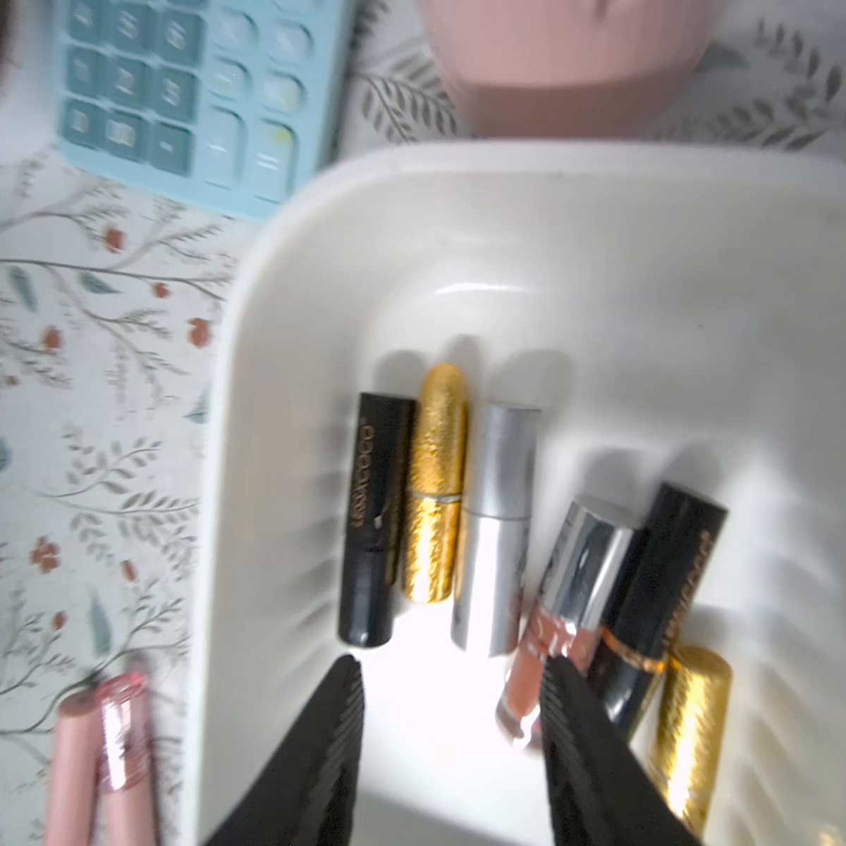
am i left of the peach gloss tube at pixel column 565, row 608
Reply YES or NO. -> YES
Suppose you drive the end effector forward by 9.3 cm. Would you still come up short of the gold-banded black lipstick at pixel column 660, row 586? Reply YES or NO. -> NO
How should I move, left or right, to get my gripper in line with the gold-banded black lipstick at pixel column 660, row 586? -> right
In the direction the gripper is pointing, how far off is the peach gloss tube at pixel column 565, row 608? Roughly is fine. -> 4 cm
